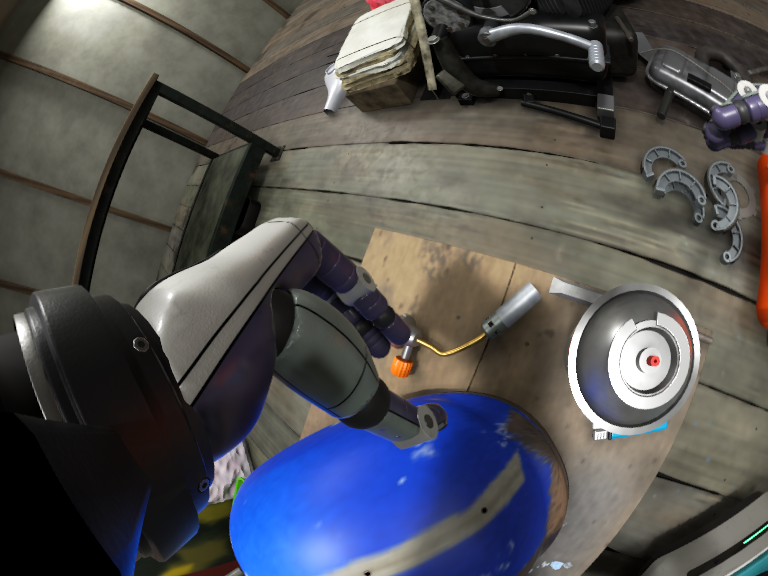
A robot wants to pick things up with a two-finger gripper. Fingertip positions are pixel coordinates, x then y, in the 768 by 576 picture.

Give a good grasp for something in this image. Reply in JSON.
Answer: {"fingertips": [[685, 211], [709, 225]]}

